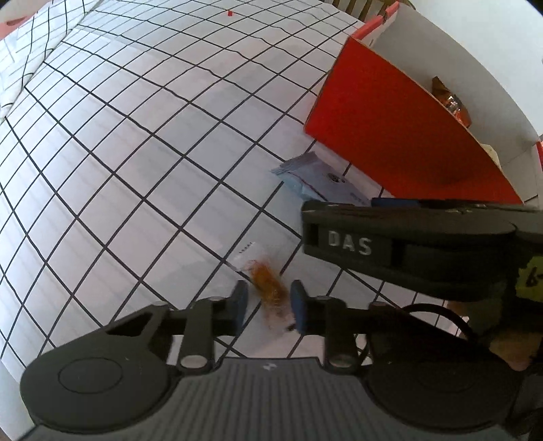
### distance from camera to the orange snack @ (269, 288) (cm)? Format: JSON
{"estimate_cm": 17.1}

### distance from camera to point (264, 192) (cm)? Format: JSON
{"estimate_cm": 19.4}

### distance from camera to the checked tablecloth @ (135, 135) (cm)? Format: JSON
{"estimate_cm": 18.9}

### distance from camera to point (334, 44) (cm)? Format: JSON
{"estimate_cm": 28.1}

